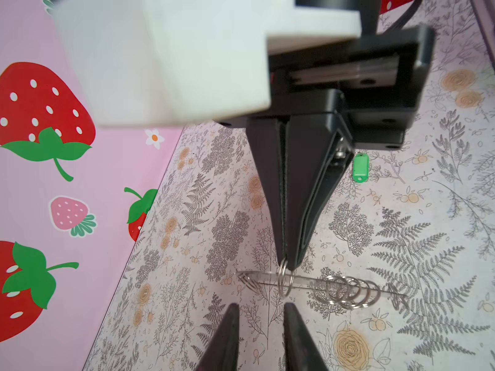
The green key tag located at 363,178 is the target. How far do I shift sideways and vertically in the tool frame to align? It's 6.3in to the right and 1.4in down.
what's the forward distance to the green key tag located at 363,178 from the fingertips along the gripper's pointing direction 9.2in ahead.
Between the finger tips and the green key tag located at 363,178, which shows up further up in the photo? In the photo, the green key tag located at 363,178 appears further up.
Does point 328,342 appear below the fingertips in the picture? Yes.
